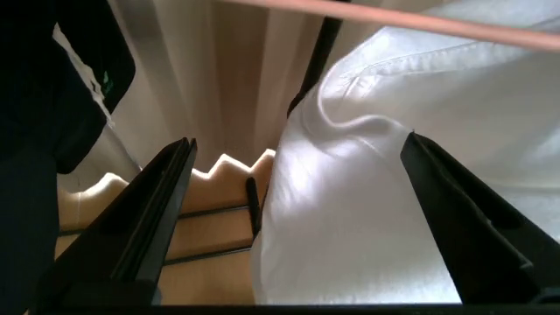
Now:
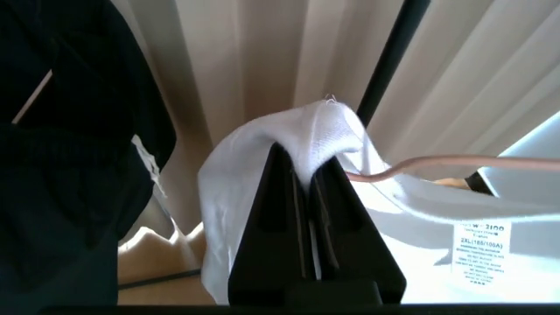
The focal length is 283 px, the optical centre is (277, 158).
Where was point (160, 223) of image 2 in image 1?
[128, 171]
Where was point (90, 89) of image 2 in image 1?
out of view
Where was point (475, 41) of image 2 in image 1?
out of view
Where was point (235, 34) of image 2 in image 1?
out of view
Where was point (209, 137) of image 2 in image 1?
[173, 72]
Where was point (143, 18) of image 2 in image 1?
out of view
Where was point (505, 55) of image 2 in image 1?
out of view
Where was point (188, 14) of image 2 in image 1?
out of view
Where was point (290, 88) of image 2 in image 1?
[262, 18]
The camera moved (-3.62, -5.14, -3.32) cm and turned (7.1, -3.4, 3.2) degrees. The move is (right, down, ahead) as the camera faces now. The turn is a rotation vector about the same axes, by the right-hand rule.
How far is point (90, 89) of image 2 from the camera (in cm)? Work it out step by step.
Match in image 1: out of view, so can't triangulate
Estimated depth ≈ 31.2 cm
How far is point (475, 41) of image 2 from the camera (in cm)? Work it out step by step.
Match in image 1: out of view, so can't triangulate
Estimated depth ≈ 58.8 cm
